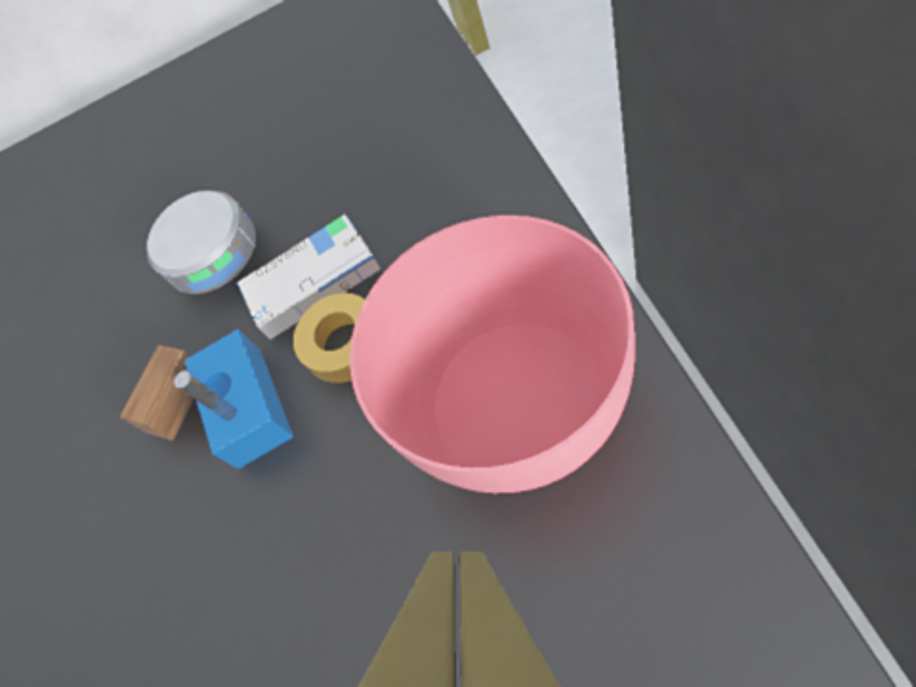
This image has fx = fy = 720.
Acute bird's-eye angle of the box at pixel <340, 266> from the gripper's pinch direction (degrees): 29 degrees
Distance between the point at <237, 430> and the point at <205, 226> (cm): 18.9 cm
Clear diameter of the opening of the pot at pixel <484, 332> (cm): 15.2 cm
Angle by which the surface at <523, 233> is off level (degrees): 88 degrees
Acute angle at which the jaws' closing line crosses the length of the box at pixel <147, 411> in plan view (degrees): 71 degrees
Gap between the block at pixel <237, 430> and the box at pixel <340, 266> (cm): 1.1 cm
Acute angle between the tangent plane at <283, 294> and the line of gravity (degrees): 90 degrees
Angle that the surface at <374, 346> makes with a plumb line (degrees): 4 degrees
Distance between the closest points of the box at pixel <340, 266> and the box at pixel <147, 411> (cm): 5.3 cm
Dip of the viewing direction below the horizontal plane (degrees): 58 degrees
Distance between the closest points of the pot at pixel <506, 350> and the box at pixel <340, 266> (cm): 8.5 cm
